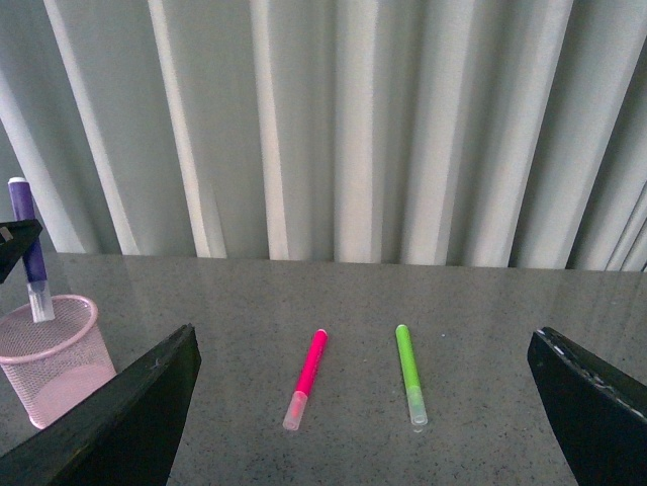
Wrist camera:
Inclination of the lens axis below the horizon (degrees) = 28
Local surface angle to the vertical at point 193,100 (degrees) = 3
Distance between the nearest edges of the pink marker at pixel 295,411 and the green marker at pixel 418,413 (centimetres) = 8.3
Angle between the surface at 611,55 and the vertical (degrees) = 4
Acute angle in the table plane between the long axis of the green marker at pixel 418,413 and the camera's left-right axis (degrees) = 89
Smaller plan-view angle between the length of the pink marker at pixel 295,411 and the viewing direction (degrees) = 14
